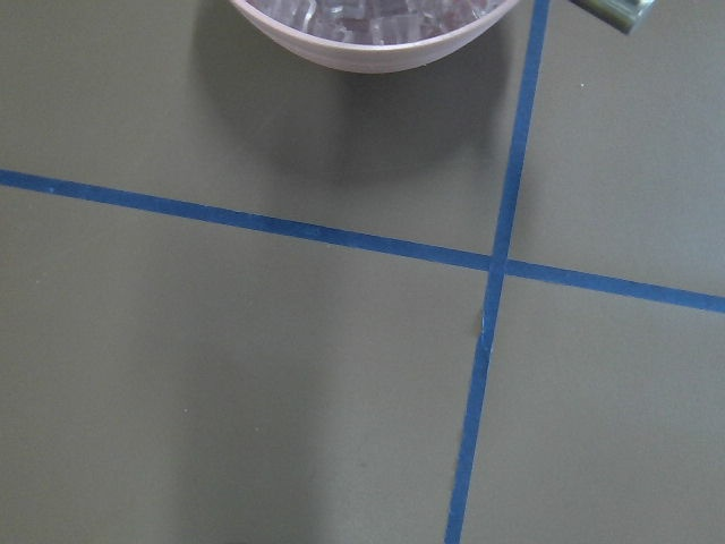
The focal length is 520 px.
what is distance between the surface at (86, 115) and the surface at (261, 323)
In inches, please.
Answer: 6.9
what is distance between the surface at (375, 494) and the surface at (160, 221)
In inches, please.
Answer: 8.6
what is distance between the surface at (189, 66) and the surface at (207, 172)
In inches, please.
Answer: 2.8
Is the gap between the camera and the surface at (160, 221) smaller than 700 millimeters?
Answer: Yes
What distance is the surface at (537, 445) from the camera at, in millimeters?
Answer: 331
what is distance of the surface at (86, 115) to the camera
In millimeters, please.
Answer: 335
